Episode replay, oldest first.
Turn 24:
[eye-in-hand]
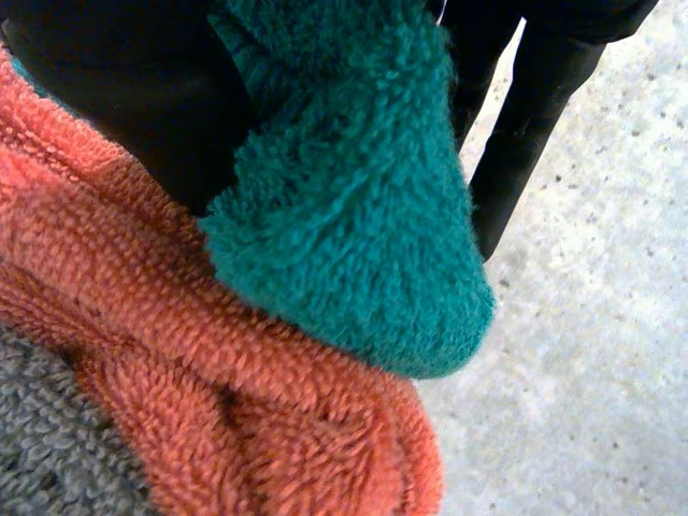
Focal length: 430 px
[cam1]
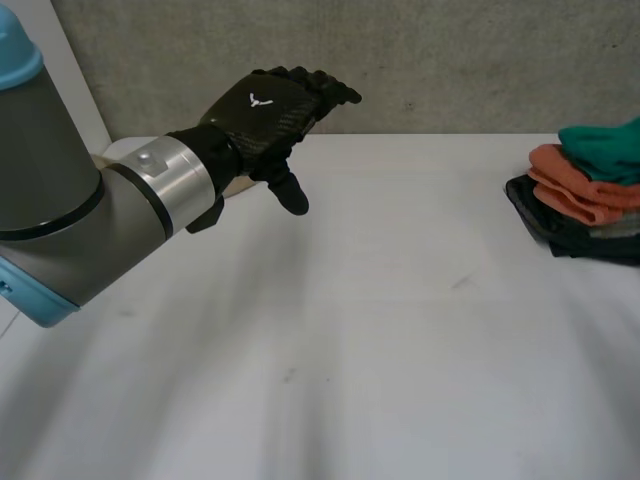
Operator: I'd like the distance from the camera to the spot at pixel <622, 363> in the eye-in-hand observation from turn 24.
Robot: The depth is 19.3 inches.
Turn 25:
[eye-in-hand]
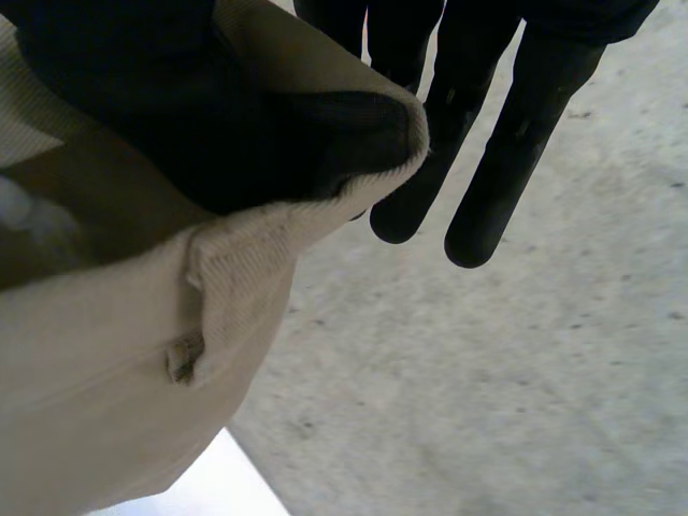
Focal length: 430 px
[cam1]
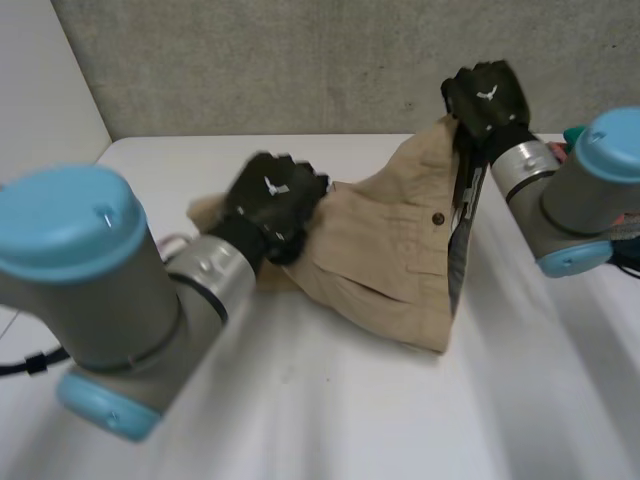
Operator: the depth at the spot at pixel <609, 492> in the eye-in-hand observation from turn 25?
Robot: 16.2 inches from the camera.
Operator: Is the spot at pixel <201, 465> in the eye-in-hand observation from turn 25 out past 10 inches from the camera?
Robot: Yep.
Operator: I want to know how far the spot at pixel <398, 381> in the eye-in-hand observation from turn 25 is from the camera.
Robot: Around 18.9 inches.
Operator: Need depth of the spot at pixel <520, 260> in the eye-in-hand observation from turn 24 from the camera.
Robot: I'd say 19.8 inches.
